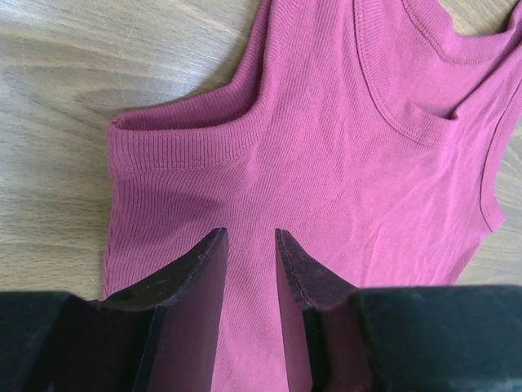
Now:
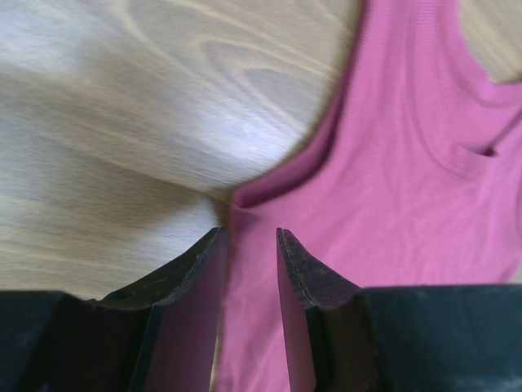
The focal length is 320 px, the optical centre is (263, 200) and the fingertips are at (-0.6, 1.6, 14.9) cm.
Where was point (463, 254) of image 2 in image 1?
[419, 233]
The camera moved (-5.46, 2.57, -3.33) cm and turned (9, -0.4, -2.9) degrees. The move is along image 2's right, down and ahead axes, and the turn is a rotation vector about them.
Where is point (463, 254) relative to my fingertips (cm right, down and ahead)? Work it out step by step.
In image 1: (419, 233)
Lens distortion: small
Corrected for the turn = (419, 233) rotated by (-9, 0.4, 2.9) degrees = (423, 294)
Disparity in x = 423 - 463 = -40 px
Pixels from centre = 423 - 263 = 160 px
Depth = (focal length * move right - pixels from centre * move ahead) / disparity = (320 * (-5.46) - 160 * (-3.33)) / (-40) = (-1747.2 - (-532.8)) / (-40) = -1214.4 / (-40) = 30.4 cm
Right of the camera: about 19.2 cm
Down from the camera: about 5.2 cm
Offset = (right, down, depth) - fingertips = (19.2, 5.2, 30.4) - (-0.6, 1.6, 14.9) = (19.8, 3.6, 15.5) cm
Would the fingertips close on that exact spot? no
